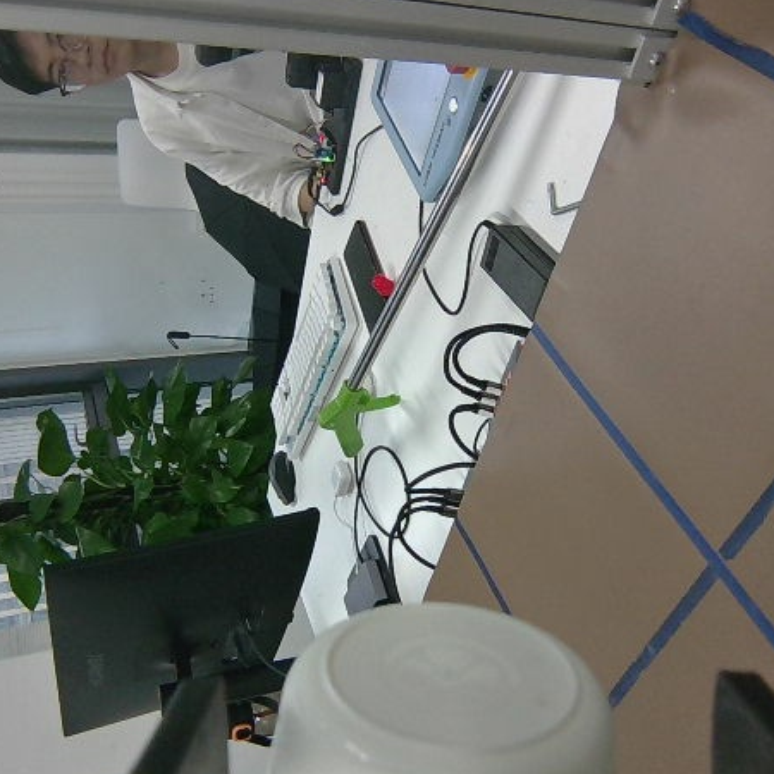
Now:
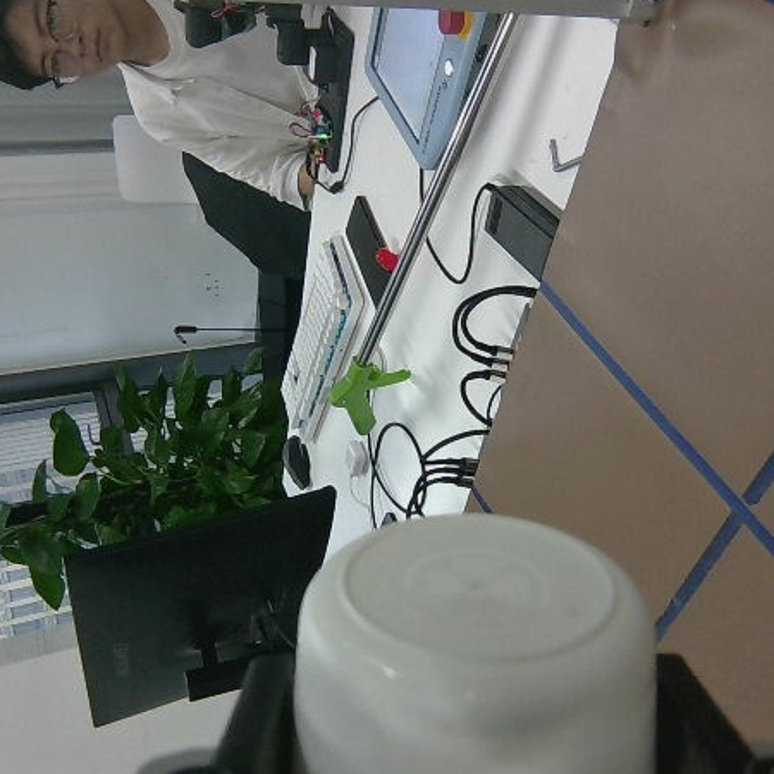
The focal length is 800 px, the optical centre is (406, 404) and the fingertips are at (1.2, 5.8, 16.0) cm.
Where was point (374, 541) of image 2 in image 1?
[356, 626]
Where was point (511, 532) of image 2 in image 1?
[485, 624]
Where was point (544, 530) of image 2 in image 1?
[515, 623]
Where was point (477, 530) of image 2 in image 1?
[452, 620]
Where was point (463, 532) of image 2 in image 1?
[440, 621]
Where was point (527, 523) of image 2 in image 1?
[500, 614]
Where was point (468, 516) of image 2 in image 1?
[444, 602]
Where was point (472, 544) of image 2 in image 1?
[447, 633]
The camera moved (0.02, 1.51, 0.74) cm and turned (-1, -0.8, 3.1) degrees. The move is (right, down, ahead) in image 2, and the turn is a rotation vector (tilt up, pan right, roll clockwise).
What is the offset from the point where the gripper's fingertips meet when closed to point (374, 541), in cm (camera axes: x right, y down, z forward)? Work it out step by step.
In image 1: (356, 626)
Lens distortion: small
Corrected for the turn = (356, 626) rotated by (1, 0.8, -3.1) degrees = (379, 613)
Disparity in y = 613 − 541 = 72 px
Pixels from centre = 613 − 404 = 209 px
Depth = (focal length × move down − pixels from centre × move ahead) ÷ disparity = (800 × 1.51 − 209 × 0.74) ÷ 72 = (1208 − 154.66) ÷ 72 = 1053.34 ÷ 72 = 14.6 cm
Right of the camera = (x − centre x) × depth ÷ focal length = (374 − 406) × 14.6 ÷ 800 = -0.6 cm
Down from the camera = (y − centre y) × depth ÷ focal length = (541 − 404) × 14.6 ÷ 800 = 2.5 cm
Offset = (right, down, depth) − fingertips = (-0.6, 2.5, 14.6) − (1.2, 5.8, 16.0) = (-1.8, -3.3, -1.4) cm
Between the fingers? no
